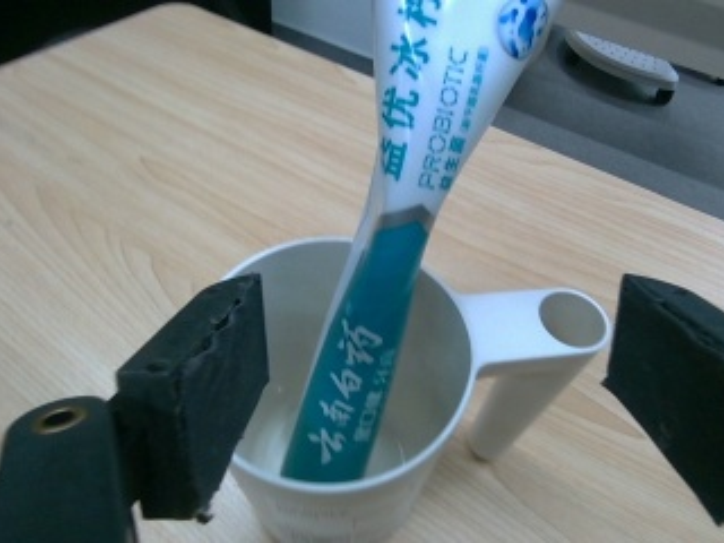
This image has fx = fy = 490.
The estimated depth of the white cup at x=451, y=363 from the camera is 14.1 cm.
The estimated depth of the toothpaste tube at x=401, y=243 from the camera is 11.0 cm.
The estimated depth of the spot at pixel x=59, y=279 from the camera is 26.2 cm.
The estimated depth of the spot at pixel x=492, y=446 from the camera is 19.5 cm.
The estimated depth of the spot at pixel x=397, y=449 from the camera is 19.1 cm.
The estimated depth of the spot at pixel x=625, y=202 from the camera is 32.0 cm.
